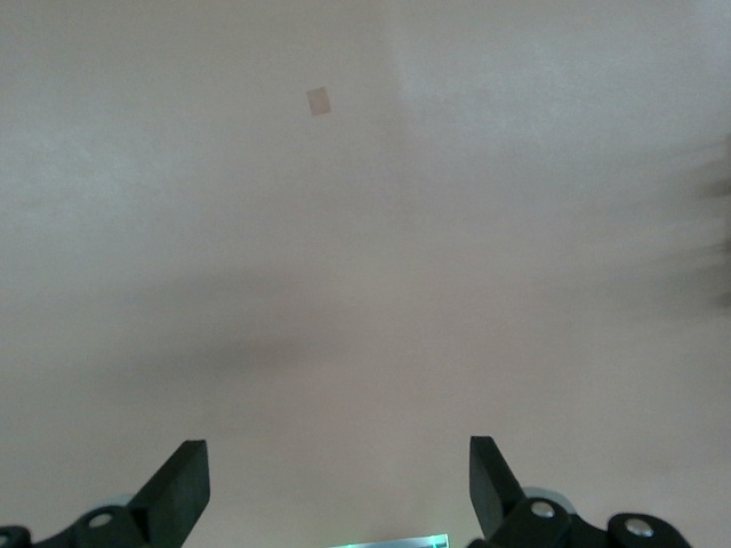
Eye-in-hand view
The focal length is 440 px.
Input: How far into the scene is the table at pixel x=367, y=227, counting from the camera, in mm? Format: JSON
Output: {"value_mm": 571}
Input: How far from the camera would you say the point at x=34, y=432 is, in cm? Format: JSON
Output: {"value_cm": 62.4}
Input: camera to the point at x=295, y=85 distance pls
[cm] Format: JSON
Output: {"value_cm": 53.5}
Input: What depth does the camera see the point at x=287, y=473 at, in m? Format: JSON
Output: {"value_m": 0.643}
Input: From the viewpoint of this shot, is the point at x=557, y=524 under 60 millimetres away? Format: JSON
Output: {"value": false}
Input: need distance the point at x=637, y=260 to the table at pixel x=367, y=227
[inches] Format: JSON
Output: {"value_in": 14.3}
